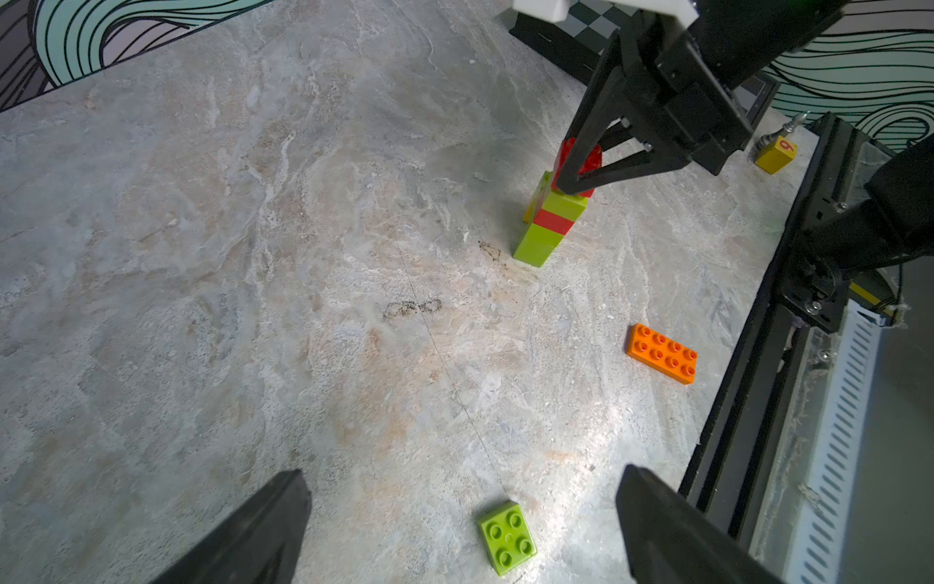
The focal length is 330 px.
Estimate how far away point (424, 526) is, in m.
0.247
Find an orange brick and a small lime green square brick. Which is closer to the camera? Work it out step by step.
Orange brick: pixel (666, 355), depth ≈ 31.9 cm
Small lime green square brick: pixel (511, 548), depth ≈ 24.3 cm
Depths: 24.3 < 31.9
Closer: small lime green square brick
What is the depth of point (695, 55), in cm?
16.1
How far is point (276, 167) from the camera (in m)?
0.348
